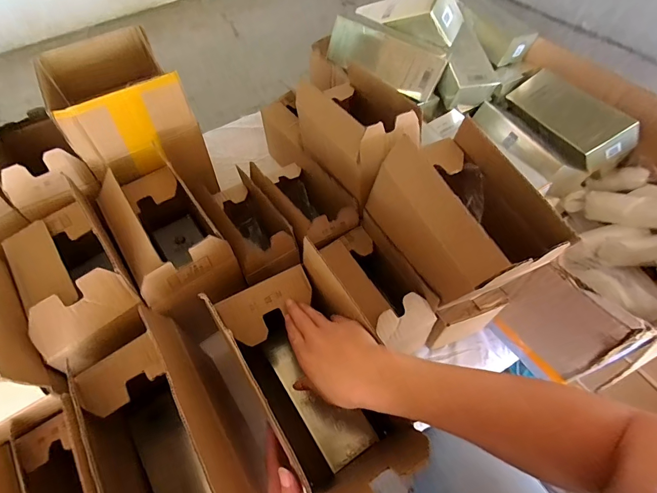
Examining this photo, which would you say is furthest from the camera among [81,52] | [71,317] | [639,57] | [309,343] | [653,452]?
[639,57]

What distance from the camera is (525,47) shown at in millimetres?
700

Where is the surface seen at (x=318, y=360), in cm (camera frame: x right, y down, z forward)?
(-1.1, 11.2, 36.2)

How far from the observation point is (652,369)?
81.9 centimetres

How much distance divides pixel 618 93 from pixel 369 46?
0.398m

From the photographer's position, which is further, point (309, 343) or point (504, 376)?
point (309, 343)

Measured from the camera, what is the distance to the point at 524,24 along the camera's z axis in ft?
2.865

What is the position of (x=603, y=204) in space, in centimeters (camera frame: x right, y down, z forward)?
(43.2, -6.6, 61.8)

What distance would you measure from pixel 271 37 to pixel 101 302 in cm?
261.9

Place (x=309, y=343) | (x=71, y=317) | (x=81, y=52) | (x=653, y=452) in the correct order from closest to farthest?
(x=653, y=452), (x=309, y=343), (x=71, y=317), (x=81, y=52)

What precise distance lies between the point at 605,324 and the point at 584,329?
0.029 m

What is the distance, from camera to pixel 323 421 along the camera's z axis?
49.0 cm

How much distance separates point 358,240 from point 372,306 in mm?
112

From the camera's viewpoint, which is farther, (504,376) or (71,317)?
(71,317)

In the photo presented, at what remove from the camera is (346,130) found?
487 mm

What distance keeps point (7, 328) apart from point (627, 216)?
865mm

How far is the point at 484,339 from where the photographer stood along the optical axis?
1.992 feet

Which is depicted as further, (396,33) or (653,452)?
(396,33)

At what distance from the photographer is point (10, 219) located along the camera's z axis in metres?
0.575

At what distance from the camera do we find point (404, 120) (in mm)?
472

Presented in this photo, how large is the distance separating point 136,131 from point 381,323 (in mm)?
459

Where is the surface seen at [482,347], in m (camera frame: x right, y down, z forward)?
(0.240, 0.159, 0.601)

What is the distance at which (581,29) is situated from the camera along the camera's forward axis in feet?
2.585
